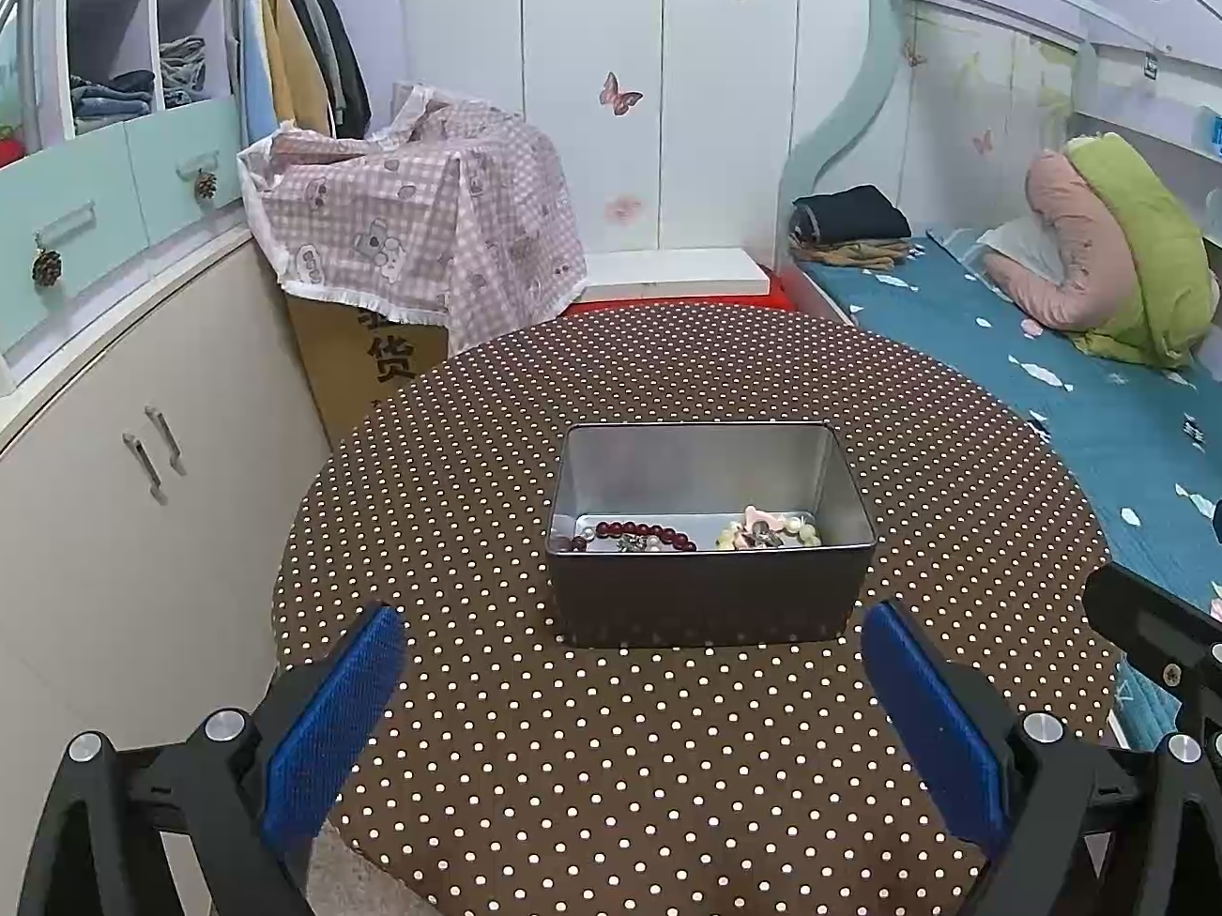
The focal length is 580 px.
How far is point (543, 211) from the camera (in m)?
1.354
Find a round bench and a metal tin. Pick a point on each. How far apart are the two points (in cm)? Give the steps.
Round bench: pixel (542, 754), depth ≈ 23.1 cm
Metal tin: pixel (710, 575), depth ≈ 24.3 cm
Offset across the image ≈ 11.0 cm
Depth offset = 24.3 - 23.1 = 1.2 cm
Straight-line distance = sqrt(offset across the image^2 + depth offset^2) = sqrt(11.0^2 + 1.2^2) = 11.1 cm
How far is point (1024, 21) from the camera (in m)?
1.262
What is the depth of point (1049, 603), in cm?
27.6
